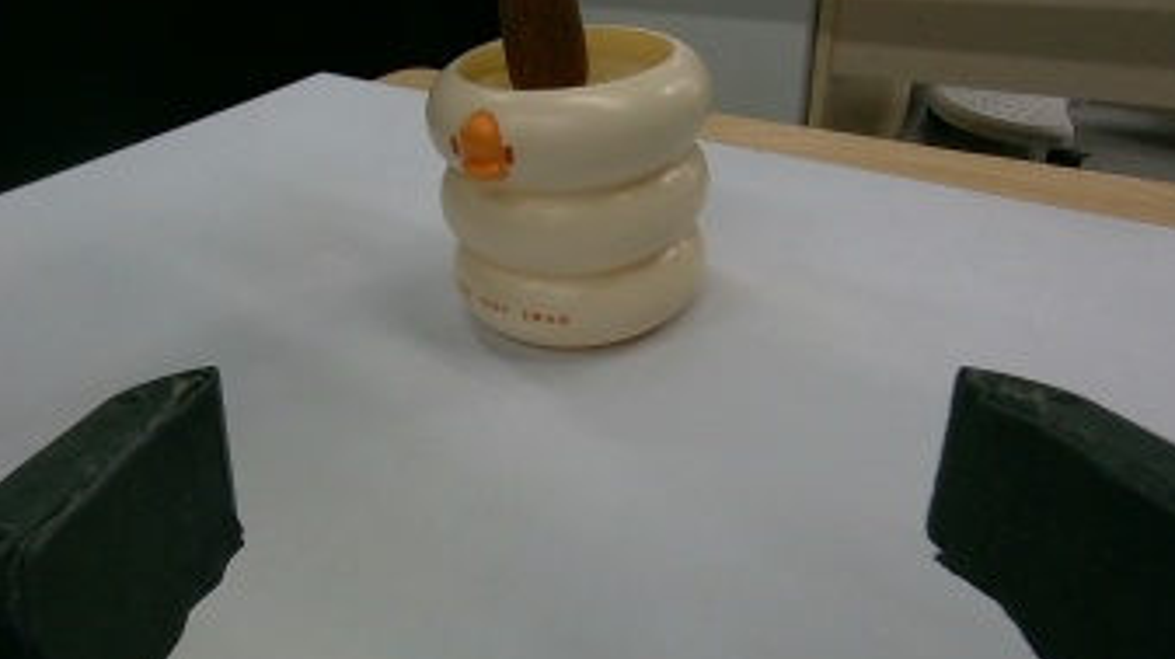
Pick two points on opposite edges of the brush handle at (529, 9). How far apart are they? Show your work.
Actual size ≈ 2.8 cm
Endpoints: (498, 13), (578, 3)
Size in the image = sqrt((578 - 498)^2 + (13 - 3)^2) = 81 px
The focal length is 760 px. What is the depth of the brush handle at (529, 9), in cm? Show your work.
Distance from the camera = focal length * actual size / size in the image = 760 * 2.8 / 81 = 26.3 cm
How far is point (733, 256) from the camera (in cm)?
34.0
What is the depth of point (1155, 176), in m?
1.532
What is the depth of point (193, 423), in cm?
7.8
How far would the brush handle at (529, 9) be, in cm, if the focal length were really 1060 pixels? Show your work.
Distance from the camera = focal length * actual size / size in the image = 1060 * 2.8 / 81 = 36.6 cm
